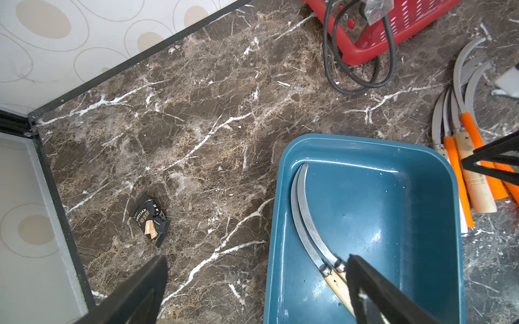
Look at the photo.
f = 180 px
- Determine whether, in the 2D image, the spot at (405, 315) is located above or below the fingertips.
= below
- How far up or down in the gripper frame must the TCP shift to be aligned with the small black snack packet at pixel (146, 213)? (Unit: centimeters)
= down: 12.4
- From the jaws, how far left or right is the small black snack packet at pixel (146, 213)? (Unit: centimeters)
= left: 18.7
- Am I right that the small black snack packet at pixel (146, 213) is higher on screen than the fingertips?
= yes
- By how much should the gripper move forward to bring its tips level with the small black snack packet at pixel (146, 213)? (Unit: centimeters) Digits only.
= 17.5
